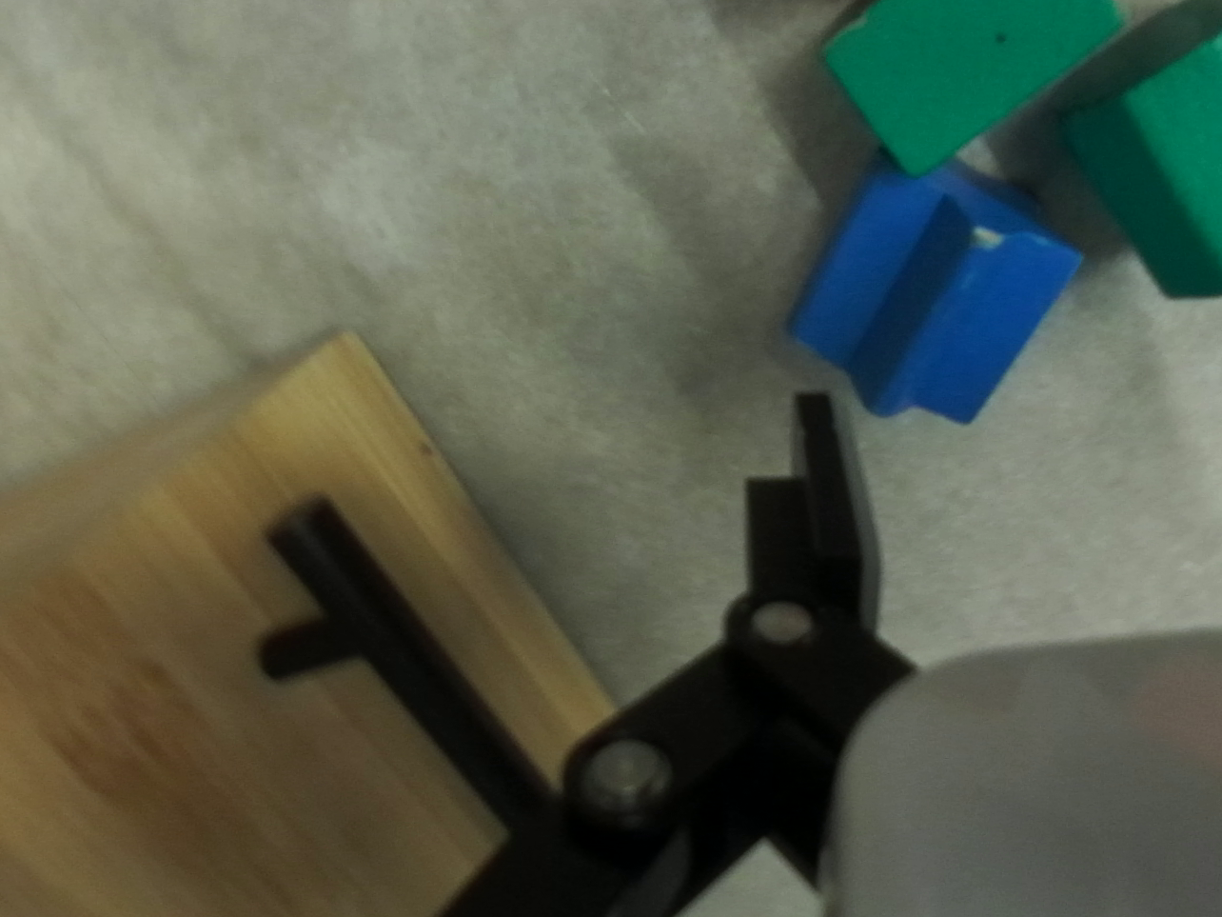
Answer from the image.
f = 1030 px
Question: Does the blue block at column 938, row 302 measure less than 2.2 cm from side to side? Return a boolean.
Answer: False

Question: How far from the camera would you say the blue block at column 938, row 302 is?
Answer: Approx. 17.9 cm

